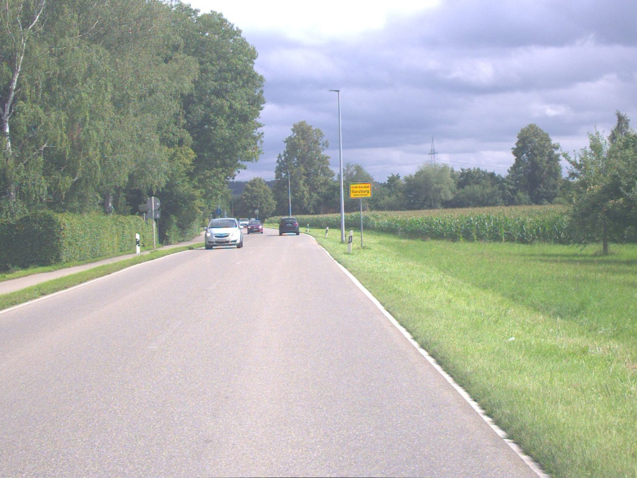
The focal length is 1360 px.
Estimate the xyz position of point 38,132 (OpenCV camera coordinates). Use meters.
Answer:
(-13.30, -5.04, 64.57)

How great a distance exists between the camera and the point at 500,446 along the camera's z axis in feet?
29.6

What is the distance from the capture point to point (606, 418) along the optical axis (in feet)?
31.8

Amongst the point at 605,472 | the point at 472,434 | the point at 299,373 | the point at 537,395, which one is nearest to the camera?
the point at 605,472

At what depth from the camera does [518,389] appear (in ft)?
36.5

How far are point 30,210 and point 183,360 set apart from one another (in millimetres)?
52328

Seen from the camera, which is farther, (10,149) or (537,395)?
(10,149)

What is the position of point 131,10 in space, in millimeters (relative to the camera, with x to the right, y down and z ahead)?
(-10763, -13123, 78622)

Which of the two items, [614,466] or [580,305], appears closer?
[614,466]

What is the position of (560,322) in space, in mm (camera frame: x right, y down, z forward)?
(3538, 1217, 19958)

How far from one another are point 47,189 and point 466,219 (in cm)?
2452

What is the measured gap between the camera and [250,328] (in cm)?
1797

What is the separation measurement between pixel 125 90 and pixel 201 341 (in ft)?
198

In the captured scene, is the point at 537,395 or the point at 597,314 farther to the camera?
the point at 597,314

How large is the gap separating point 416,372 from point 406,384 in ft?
2.50

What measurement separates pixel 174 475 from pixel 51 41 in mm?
65678

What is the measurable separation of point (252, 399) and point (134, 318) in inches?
351

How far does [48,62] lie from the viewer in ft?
220

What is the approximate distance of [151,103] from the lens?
2976 inches

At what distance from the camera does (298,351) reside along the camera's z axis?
14.9 metres

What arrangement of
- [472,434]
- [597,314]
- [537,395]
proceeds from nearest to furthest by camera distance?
[472,434]
[537,395]
[597,314]

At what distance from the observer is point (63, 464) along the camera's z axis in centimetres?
824

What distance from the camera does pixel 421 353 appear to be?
14.9m
